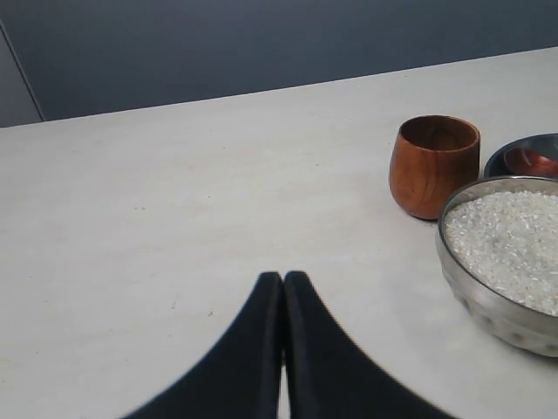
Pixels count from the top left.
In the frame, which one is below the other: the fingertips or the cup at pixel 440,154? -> the fingertips
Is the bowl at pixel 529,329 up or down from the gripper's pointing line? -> down
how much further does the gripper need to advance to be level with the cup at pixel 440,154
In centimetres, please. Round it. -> 23 centimetres
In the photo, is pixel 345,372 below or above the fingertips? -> below
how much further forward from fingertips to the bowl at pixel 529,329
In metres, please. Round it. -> 0.10 metres
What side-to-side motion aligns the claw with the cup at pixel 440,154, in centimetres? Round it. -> 13 centimetres to the right
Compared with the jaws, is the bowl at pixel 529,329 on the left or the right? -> right
